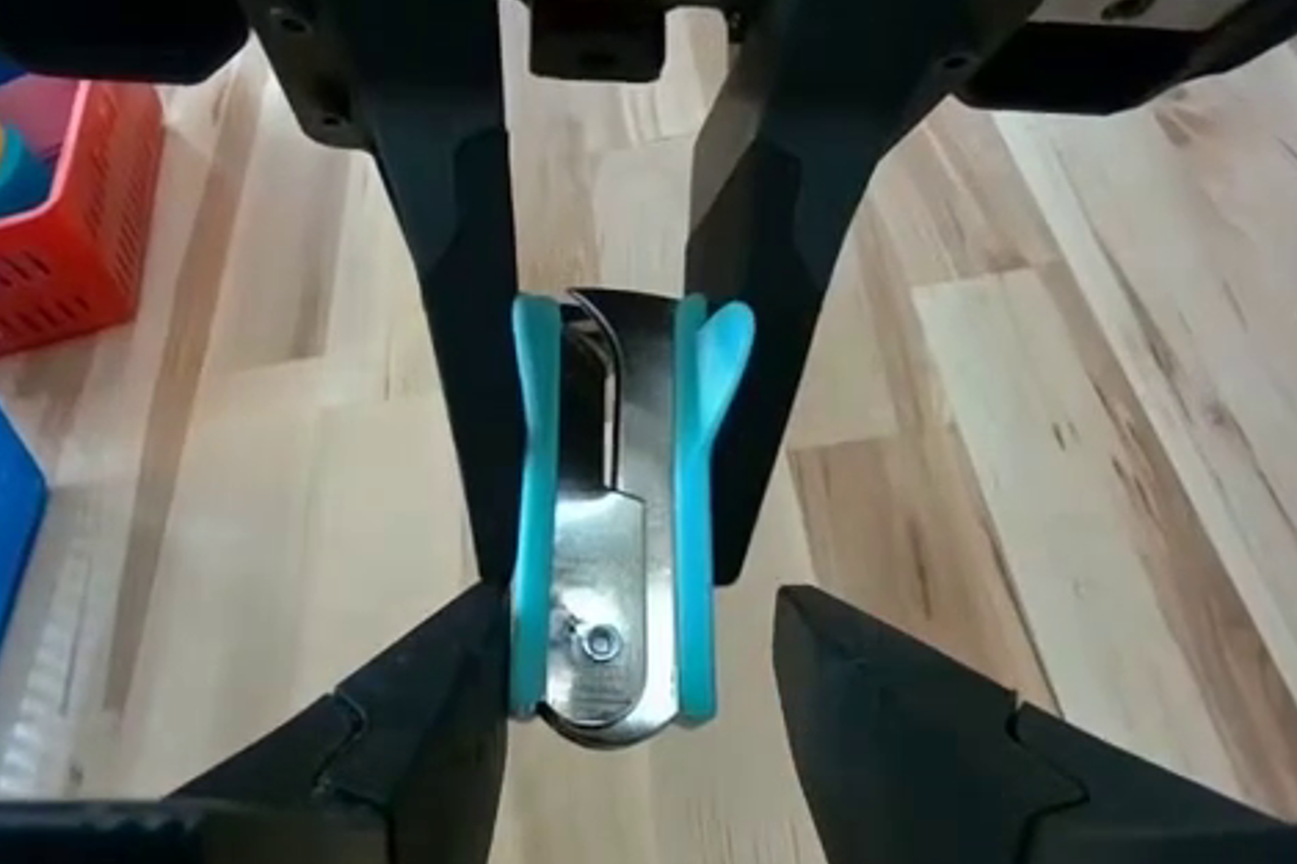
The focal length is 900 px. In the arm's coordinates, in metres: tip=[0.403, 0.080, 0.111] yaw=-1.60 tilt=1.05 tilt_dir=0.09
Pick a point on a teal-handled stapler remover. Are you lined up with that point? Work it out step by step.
Teal-handled stapler remover: at (608, 520)
Going straight down, the gripper lands at: (649, 642)
Gap right in the picture ≈ -0.001 m
Gap up in the picture ≈ 0.007 m
Picture right, in the arm's axes = (cos(yaw), sin(yaw)) = (cos(-1.60), sin(-1.60)) = (-0.029, -1.000)
Picture up, in the arm's axes = (-sin(yaw), cos(yaw)) = (1.000, -0.029)
Move = gap right × picture right + gap up × picture up = -0.001 × (-0.029, -1.000) + 0.007 × (1.000, -0.029) = (0.007, 0.001) m
New position = tip + move = (0.403, 0.080) + (0.007, 0.001) = (0.410, 0.081) m
Length of the move = √(0.007² + 0.001²) = 0.007 m
Lined up (within 0.02 m)? 0.007 < 0.02, so yes
